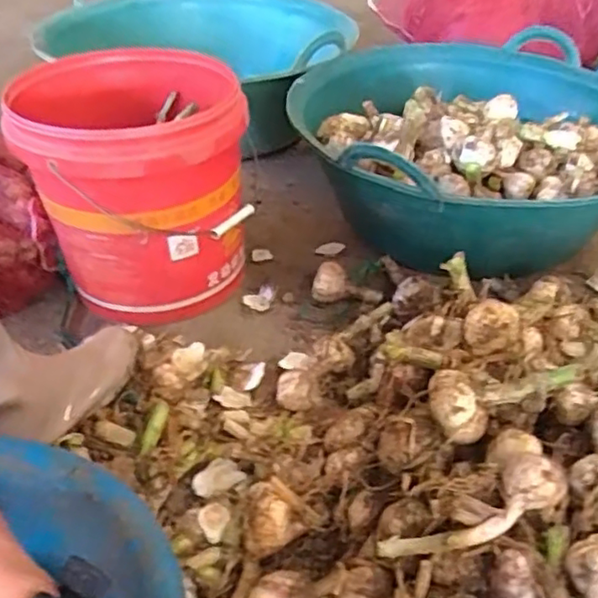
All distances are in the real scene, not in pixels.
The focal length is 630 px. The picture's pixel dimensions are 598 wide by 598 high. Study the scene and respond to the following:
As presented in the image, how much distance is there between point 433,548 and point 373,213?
1.669 feet

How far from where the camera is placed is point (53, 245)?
86.2 centimetres

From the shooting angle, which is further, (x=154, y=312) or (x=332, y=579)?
(x=154, y=312)

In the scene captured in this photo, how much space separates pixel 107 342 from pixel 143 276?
0.100m

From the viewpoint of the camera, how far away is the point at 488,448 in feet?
1.628

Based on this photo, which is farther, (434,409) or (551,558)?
(434,409)

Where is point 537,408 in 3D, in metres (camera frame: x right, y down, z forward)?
(0.193, 0.089, 0.494)

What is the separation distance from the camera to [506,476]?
1.431 ft

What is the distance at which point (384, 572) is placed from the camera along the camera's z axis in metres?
0.484

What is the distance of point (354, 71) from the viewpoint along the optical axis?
3.486ft

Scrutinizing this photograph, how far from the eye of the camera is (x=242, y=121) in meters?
0.726

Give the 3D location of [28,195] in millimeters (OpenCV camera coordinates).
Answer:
(-324, -126, 808)

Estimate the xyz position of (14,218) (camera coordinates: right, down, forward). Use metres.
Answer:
(-0.340, -0.097, 0.807)

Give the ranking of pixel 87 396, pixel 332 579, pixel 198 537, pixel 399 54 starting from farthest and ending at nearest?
1. pixel 399 54
2. pixel 87 396
3. pixel 198 537
4. pixel 332 579

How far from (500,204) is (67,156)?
458 millimetres

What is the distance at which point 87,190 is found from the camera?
2.204 ft

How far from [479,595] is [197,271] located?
1.637 feet

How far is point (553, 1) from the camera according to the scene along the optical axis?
1388mm

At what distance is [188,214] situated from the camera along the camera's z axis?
2.420ft

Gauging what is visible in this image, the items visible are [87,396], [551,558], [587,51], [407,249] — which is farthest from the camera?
[587,51]

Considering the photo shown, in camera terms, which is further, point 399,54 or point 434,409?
point 399,54

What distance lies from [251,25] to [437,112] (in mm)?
715

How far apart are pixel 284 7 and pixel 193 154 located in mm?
831
